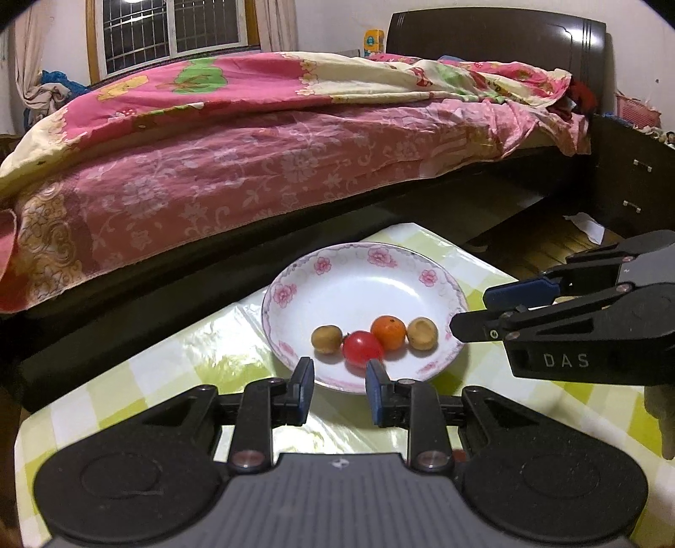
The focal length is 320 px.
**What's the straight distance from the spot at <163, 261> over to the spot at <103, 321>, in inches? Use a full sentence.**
The Euclidean distance from the spot at <163, 261> to the spot at <103, 321> measures 3.5 inches.

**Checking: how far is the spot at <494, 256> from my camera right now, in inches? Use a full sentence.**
The camera is separated from the spot at <494, 256> by 34.1 inches.

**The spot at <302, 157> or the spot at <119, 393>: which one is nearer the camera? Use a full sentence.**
Looking at the spot at <302, 157> and the spot at <119, 393>, what sits nearer the lens is the spot at <119, 393>.

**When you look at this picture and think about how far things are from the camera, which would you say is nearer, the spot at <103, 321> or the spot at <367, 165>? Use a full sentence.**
In this photo, of the spot at <103, 321> and the spot at <367, 165>, the one closer to the camera is the spot at <103, 321>.

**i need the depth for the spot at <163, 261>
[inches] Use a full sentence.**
The camera is separated from the spot at <163, 261> by 10.8 inches.

